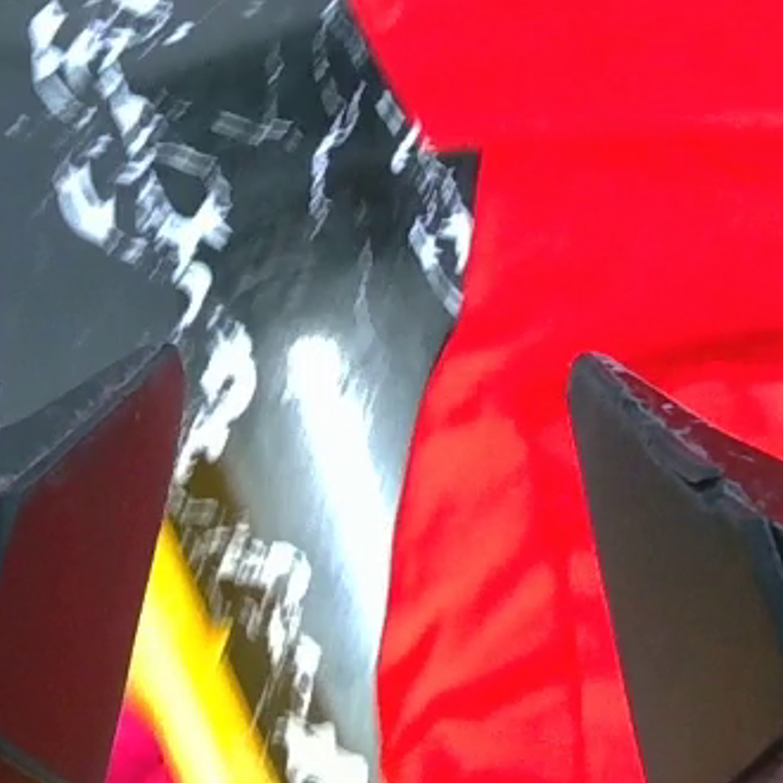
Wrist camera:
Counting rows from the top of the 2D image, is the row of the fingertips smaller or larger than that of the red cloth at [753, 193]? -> The row number is larger for the fingertips.
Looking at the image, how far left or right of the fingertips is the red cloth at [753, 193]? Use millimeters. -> That's 118 mm to the right.
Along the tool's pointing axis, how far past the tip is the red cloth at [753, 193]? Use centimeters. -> Something like 12.4 cm.
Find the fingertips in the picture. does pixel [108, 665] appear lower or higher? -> In the picture, pixel [108, 665] appears lower than the fingertips.
